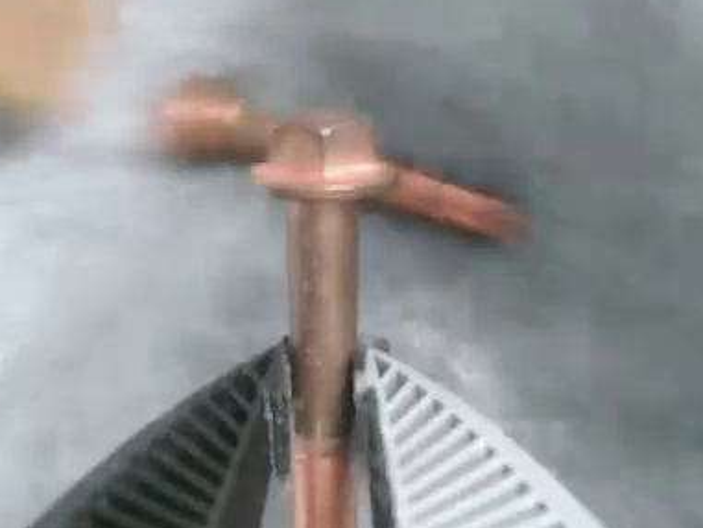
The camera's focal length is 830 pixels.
Input: From where this photo was taken, how far away is the copper hex-head bolt seen at (323, 263)? (Unit: inches)
Output: 5.1
Input: Let me know the depth of the spot at (220, 527). (Unit: inches)
Output: 3.8
Input: I need to know: is the spot at (465, 444) nearer the camera than the spot at (41, 442) is?
Output: yes
Input: How far does the camera sit from the spot at (224, 325)? (Unit: inches)
Output: 6.9
Input: What's the camera's distance to the spot at (689, 383)? (Unit: inches)
Output: 5.8
Input: Relative to the camera, is the spot at (534, 449) nearer than the spot at (6, 76)?
Output: yes
Input: So how far is the copper hex-head bolt seen at (323, 263) from the spot at (689, 383)? (Unit: inches)
Output: 2.7
Input: Q: distance between the spot at (224, 325) and the spot at (220, 527)? (Unit: inches)
Output: 3.2
